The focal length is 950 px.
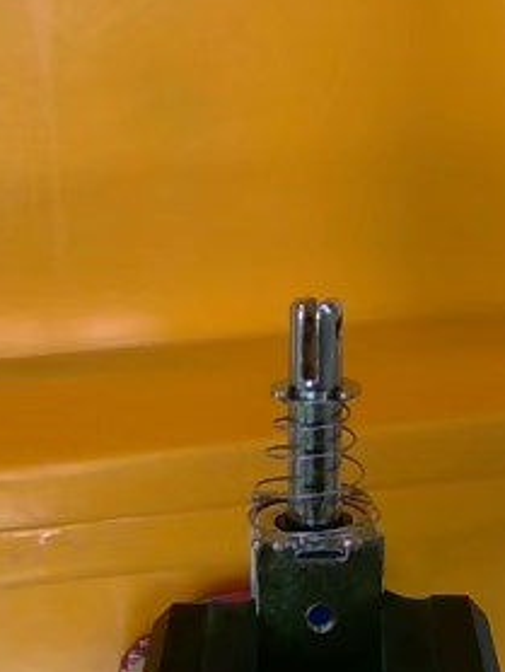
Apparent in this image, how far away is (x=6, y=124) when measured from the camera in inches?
10.51

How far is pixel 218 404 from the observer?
0.250m

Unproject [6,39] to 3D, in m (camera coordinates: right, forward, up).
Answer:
(-0.069, 0.260, 0.082)

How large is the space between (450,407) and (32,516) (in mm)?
102

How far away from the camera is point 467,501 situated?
23.6 cm

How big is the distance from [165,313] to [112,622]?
0.100m

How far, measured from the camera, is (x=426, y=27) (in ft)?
0.863

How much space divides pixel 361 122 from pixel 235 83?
38 mm

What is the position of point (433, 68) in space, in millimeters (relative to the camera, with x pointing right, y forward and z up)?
(53, 267, 78)

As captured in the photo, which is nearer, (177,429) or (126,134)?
(177,429)

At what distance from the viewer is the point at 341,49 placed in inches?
10.39

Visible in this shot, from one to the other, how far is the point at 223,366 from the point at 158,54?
0.296ft

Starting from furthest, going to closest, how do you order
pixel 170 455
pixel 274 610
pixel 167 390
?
pixel 167 390, pixel 170 455, pixel 274 610

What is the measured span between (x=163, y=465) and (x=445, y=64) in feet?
0.450

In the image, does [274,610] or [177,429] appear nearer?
[274,610]

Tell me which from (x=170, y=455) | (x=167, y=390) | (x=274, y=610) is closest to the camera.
(x=274, y=610)

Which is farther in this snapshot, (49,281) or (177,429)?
(49,281)

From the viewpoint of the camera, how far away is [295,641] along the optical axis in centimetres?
10.4

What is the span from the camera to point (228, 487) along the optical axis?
233 millimetres

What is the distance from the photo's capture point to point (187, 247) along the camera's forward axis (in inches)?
11.02

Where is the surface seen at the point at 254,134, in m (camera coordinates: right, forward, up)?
(0.001, 0.271, 0.058)

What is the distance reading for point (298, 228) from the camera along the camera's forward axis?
0.280 metres
